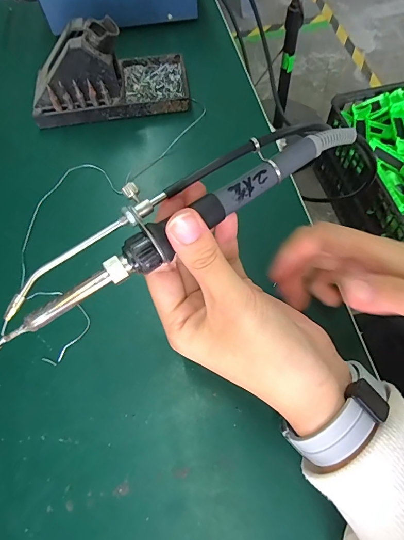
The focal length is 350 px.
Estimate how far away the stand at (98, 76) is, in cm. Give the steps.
Edge pixels: (34, 90), (186, 71)
Actual span ≈ 15.4 cm
Span in pixels = sqrt((186 - 34)^2 + (90 - 71)^2) = 153 px
Depth = focal length * actual span / span in pixels = 350 * 15.4 / 153 = 35.2 cm
